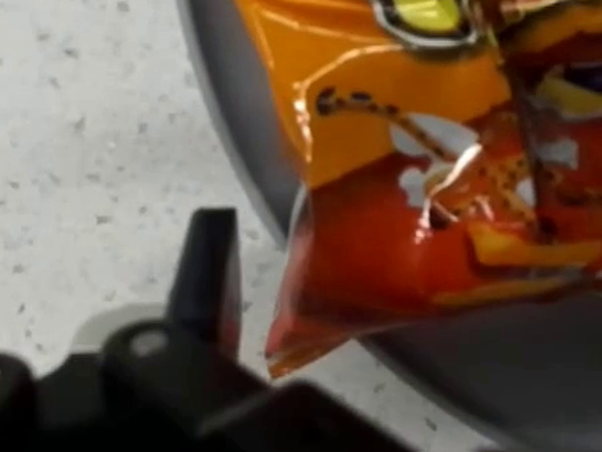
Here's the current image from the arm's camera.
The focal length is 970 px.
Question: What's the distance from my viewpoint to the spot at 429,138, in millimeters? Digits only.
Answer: 161

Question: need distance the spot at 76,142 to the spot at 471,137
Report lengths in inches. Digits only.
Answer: 3.7

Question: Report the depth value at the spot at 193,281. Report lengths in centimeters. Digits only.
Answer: 13.6

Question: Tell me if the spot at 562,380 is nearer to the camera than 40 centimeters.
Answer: Yes.

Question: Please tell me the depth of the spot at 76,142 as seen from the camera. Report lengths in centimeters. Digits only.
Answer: 21.3

